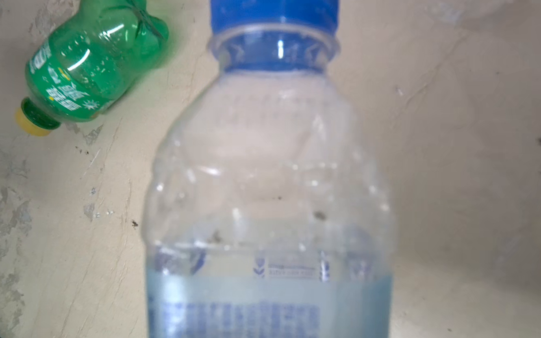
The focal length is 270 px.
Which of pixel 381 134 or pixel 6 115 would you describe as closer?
pixel 381 134

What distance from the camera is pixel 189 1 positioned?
0.248 m

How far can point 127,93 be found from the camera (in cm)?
26.5

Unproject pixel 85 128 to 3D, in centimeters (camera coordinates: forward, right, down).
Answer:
(28.4, -19.0, -3.8)

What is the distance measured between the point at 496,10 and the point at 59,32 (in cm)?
29.6

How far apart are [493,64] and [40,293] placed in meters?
0.442

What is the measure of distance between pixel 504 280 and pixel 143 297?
26.3 cm

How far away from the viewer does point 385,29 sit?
0.608ft

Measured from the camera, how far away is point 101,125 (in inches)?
10.85

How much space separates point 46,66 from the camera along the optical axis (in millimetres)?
221

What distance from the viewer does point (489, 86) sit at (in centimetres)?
16.1

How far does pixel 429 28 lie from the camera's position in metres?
0.176

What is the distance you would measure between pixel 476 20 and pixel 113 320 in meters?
0.353

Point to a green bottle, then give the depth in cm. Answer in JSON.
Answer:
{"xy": [93, 65], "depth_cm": 22.0}

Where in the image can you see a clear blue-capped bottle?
[270, 204]

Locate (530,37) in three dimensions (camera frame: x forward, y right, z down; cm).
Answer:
(15.7, 14.2, -6.7)

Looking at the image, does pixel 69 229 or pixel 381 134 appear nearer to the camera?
pixel 381 134

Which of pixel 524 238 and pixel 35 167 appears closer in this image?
pixel 524 238

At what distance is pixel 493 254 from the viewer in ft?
0.496
